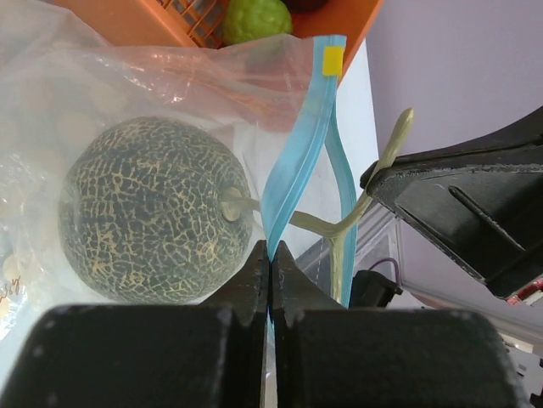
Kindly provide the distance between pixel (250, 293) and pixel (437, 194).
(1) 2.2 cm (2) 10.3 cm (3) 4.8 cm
(2)
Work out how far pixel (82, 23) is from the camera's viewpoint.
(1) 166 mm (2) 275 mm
(2)
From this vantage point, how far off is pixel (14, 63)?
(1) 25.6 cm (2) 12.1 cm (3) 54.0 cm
(1)
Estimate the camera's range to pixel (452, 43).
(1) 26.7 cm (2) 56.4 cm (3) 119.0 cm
(2)
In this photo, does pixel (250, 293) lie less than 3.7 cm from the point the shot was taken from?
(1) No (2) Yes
(1)
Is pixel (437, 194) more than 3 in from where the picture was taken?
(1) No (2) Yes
(2)
